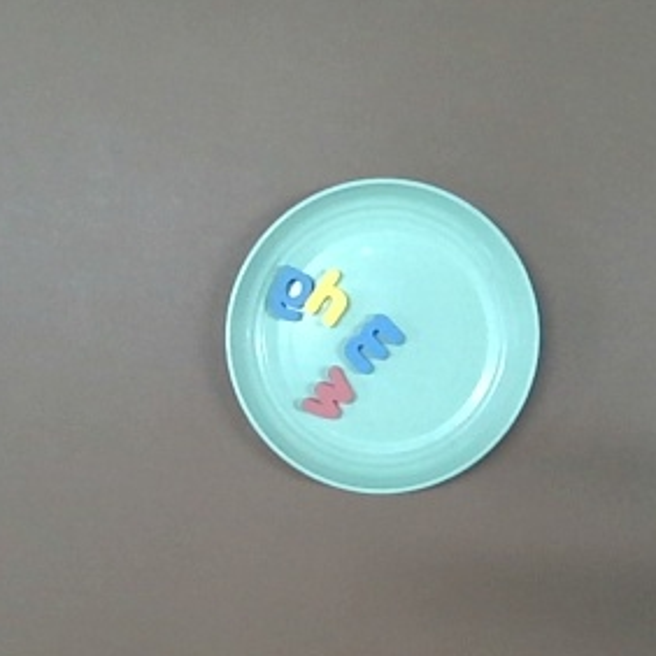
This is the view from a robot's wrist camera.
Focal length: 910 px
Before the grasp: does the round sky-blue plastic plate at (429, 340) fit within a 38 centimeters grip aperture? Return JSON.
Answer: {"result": true}
